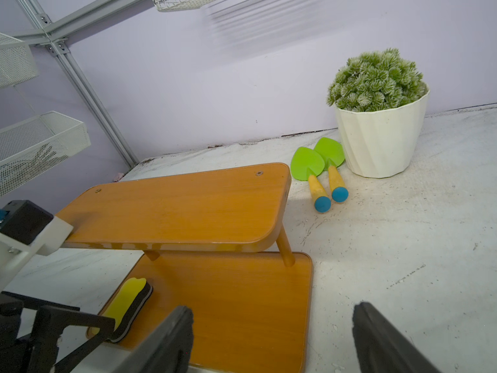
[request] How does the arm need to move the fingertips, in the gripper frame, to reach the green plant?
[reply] 5.8 in to the right, then 3.0 in up, then 11.0 in forward
